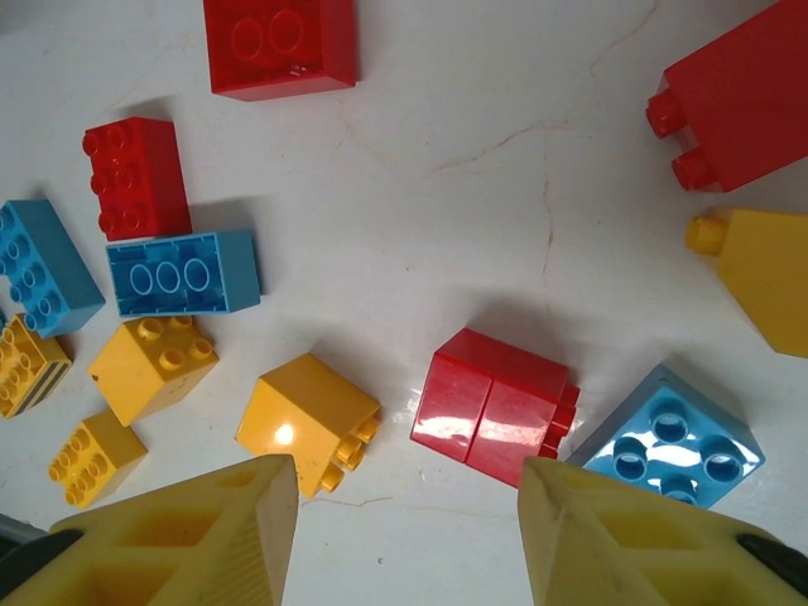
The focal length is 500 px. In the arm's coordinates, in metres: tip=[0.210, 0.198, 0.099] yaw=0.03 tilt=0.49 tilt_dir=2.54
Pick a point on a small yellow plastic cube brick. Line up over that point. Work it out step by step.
Small yellow plastic cube brick: pixel (307, 413)
Spot straight below the gripper: (484, 386)
Offset right in the picture ≈ -0.063 m
Offset up in the picture ≈ -0.019 m
Picture right, in the arm's axes = (cos(yaw), sin(yaw)) = (cos(0.03), sin(0.03)) = (1.000, 0.030)
Picture up, in the arm's axes = (-sin(yaw), cos(yaw)) = (-0.030, 1.000)
Move = offset right × picture right + offset up × picture up = -0.063 × (1.000, 0.030) + (-0.019) × (-0.030, 1.000) = (-0.062, -0.021) m
Goal = tip + move = (0.210, 0.198) + (-0.062, -0.021) = (0.148, 0.177) m
Distance to move = √((-0.062)² + (-0.021)²) = 0.065 m
Already lined up (within 0.02 m)? 0.065 ≥ 0.02, so no
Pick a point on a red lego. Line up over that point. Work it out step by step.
Red lego: pixel (734, 100)
Spot straight below the gripper: (484, 386)
Offset right in the picture ≈ 0.053 m
Offset up in the picture ≈ 0.074 m
Picture right, in the arm's axes = (cos(yaw), sin(yaw)) = (cos(0.03), sin(0.03)) = (1.000, 0.030)
Picture up, in the arm's axes = (-sin(yaw), cos(yaw)) = (-0.030, 1.000)
Move = offset right × picture right + offset up × picture up = 0.053 × (1.000, 0.030) + 0.074 × (-0.030, 1.000) = (0.051, 0.076) m
Goal = tip + move = (0.210, 0.198) + (0.051, 0.076) = (0.261, 0.274) m
Distance to move = √(0.051² + 0.076²) = 0.092 m
Already lined up (within 0.02 m)? 0.092 ≥ 0.02, so no
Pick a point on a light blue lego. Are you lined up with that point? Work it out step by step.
Light blue lego: pixel (669, 442)
Spot straight below the gripper: (484, 386)
Offset right in the picture ≈ 0.050 m
Offset up in the picture ≈ -0.011 m
Picture right, in the arm's axes = (cos(yaw), sin(yaw)) = (cos(0.03), sin(0.03)) = (1.000, 0.030)
Picture up, in the arm's axes = (-sin(yaw), cos(yaw)) = (-0.030, 1.000)
Move = offset right × picture right + offset up × picture up = 0.050 × (1.000, 0.030) + (-0.011) × (-0.030, 1.000) = (0.050, -0.009) m
Goal = tip + move = (0.210, 0.198) + (0.050, -0.009) = (0.260, 0.189) m
Distance to move = √(0.050² + (-0.009)²) = 0.051 m
Lined up (within 0.02 m)? 0.051 ≥ 0.02, so no
